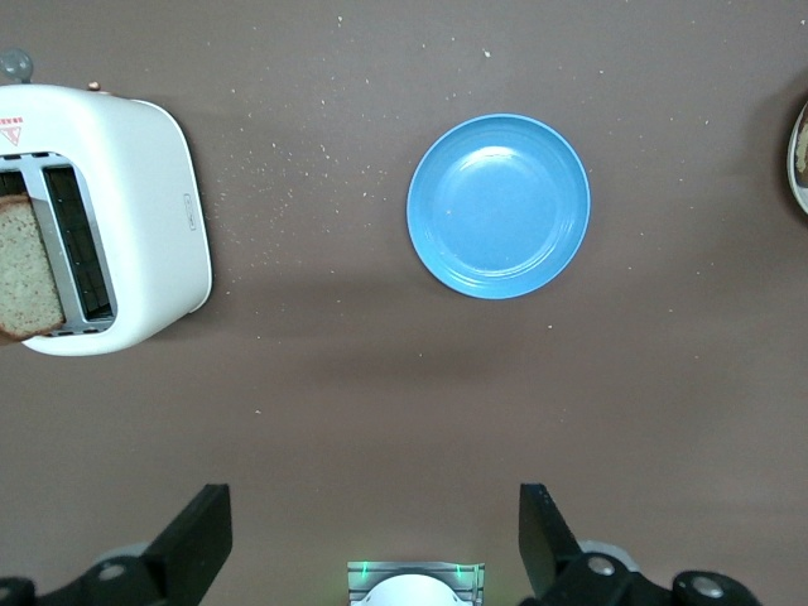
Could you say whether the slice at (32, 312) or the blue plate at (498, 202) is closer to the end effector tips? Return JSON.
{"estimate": "slice"}
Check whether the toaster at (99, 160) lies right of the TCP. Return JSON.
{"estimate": false}
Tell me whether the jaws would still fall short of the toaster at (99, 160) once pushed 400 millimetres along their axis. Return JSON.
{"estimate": false}
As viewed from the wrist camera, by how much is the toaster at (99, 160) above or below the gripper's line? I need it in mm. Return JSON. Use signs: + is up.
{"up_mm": 158}
